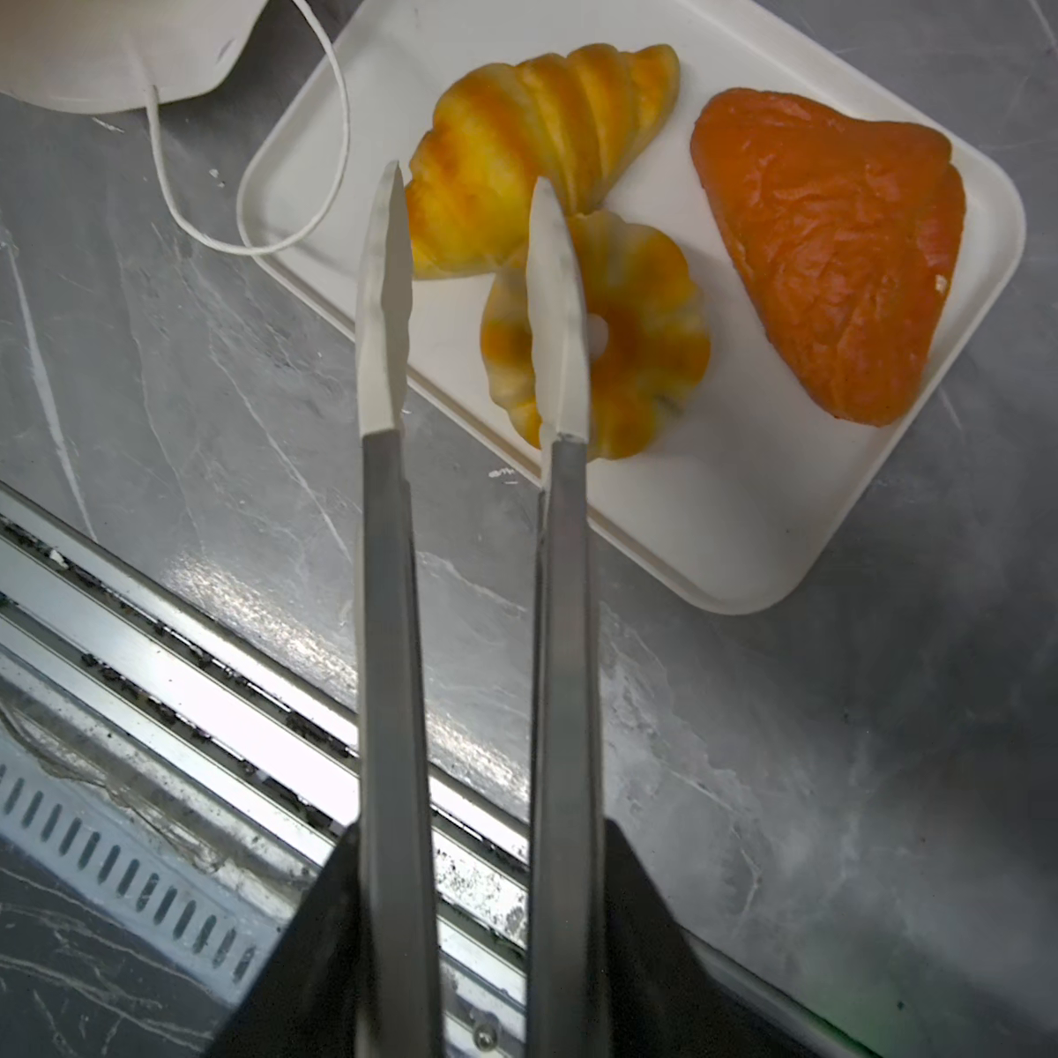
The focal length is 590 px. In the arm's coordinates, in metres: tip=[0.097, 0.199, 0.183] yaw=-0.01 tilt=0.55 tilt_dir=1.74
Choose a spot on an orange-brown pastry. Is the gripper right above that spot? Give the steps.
Orange-brown pastry: pixel (836, 196)
Spot straight below the gripper: (471, 850)
Error right in the image ≈ 0.124 m
Error up in the image ≈ 0.170 m
Image right, in the arm's axes = (cos(yaw), sin(yaw)) = (cos(-0.01), sin(-0.01)) = (1.000, -0.010)
Image up, in the arm's axes = (-sin(yaw), cos(yaw)) = (0.010, 1.000)
Move = error right × image right + error up × image up = 0.124 × (1.000, -0.010) + 0.170 × (0.010, 1.000) = (0.126, 0.169) m
Goal = tip + move = (0.097, 0.199) + (0.126, 0.169) = (0.223, 0.368) m
Distance to move = √(0.126² + 0.169²) = 0.211 m
Lined up (within 0.02 m)? 0.211 ≥ 0.02, so no
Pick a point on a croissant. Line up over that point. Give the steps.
Croissant: pixel (559, 119)
Spot straight below the gripper: (471, 850)
Error right in the image ≈ 0.022 m
Error up in the image ≈ 0.205 m
Image right, in the arm's axes = (cos(yaw), sin(yaw)) = (cos(-0.01), sin(-0.01)) = (1.000, -0.010)
Image up, in the arm's axes = (-sin(yaw), cos(yaw)) = (0.010, 1.000)
Move = error right × image right + error up × image up = 0.022 × (1.000, -0.010) + 0.205 × (0.010, 1.000) = (0.024, 0.205) m
Goal = tip + move = (0.097, 0.199) + (0.024, 0.205) = (0.121, 0.404) m
Distance to move = √(0.024² + 0.205²) = 0.206 m
Lined up before moving (within 0.02 m)? 0.206 ≥ 0.02, so no
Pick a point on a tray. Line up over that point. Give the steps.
Tray: pixel (724, 509)
Spot straight below the gripper: (471, 850)
Error right in the image ≈ 0.093 m
Error up in the image ≈ 0.063 m
Image right, in the arm's axes = (cos(yaw), sin(yaw)) = (cos(-0.01), sin(-0.01)) = (1.000, -0.010)
Image up, in the arm's axes = (-sin(yaw), cos(yaw)) = (0.010, 1.000)
Move = error right × image right + error up × image up = 0.093 × (1.000, -0.010) + 0.063 × (0.010, 1.000) = (0.094, 0.062) m
Goal = tip + move = (0.097, 0.199) + (0.094, 0.062) = (0.191, 0.261) m
Distance to move = √(0.094² + 0.062²) = 0.113 m
Lined up before moving (within 0.02 m)? 0.113 ≥ 0.02, so no
